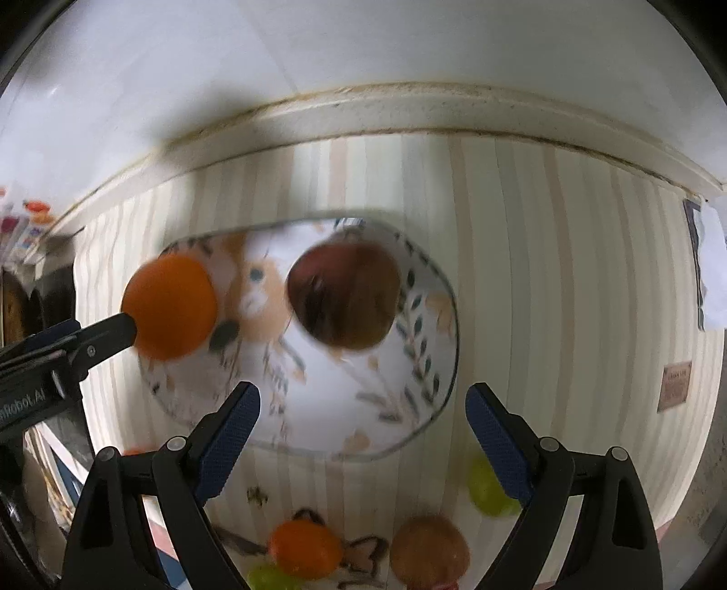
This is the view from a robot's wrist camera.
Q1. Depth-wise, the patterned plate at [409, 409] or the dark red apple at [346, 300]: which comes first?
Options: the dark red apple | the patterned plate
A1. the dark red apple

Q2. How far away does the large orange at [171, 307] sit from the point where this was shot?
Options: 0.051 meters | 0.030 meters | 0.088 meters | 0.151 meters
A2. 0.151 meters

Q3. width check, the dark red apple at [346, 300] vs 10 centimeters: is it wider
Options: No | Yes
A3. No

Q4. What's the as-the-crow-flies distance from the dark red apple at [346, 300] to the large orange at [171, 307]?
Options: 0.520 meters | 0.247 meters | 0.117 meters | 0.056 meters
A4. 0.117 meters

